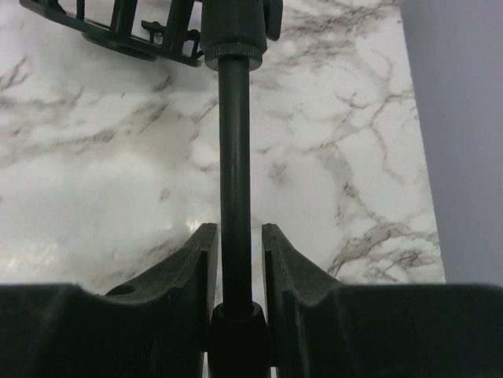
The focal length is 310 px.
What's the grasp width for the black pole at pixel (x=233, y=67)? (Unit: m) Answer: roughly 0.010 metres
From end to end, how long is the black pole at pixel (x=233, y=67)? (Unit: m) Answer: roughly 0.091 metres
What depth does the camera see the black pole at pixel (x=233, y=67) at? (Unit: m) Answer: roughly 0.106 metres
